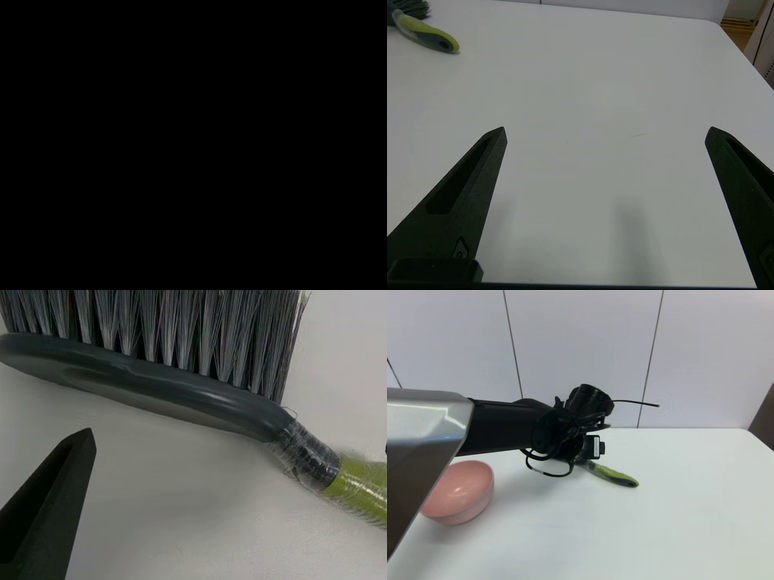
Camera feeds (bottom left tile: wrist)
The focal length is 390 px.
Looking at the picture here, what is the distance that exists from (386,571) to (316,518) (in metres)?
0.045

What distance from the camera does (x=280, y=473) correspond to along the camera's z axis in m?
0.199

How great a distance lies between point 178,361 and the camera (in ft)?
0.538

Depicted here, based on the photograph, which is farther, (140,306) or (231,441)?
(231,441)

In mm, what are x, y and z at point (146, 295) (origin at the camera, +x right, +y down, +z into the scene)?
(-19, -57, 162)

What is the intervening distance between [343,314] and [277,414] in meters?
0.090

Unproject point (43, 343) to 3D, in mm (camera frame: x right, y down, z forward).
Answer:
(-59, -36, 158)

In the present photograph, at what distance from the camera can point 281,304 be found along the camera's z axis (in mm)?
174

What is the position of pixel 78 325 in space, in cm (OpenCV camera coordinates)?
(-4.7, -4.5, 16.6)

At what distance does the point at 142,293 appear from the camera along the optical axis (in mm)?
163

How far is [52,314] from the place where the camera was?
16.1cm

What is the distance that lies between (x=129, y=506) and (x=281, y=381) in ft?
0.320

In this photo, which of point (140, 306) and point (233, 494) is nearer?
point (140, 306)

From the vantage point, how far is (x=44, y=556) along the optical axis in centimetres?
8.3

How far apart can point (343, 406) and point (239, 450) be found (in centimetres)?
6.1

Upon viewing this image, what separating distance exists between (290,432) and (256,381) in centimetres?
2.7

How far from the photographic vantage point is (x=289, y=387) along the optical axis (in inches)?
8.18

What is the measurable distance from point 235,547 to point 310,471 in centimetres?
5.7

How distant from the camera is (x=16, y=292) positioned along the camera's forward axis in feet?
0.535

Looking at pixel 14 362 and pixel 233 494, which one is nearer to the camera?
pixel 14 362

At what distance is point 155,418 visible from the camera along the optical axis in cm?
20.6
